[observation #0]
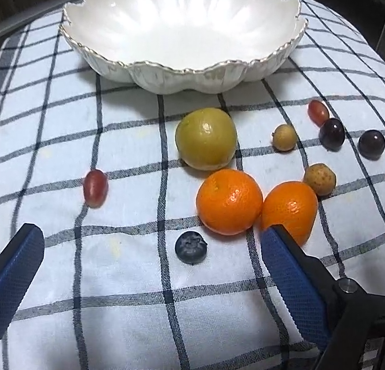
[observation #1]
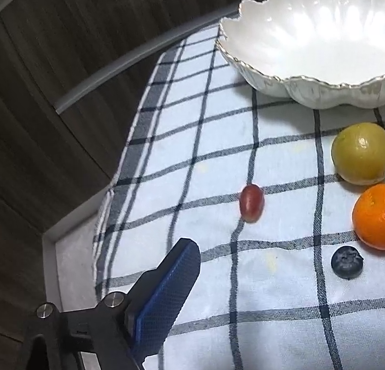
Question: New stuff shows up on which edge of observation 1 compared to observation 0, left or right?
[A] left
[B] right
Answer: A

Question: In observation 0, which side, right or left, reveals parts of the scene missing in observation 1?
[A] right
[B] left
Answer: A

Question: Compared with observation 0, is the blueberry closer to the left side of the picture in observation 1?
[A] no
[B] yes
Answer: A

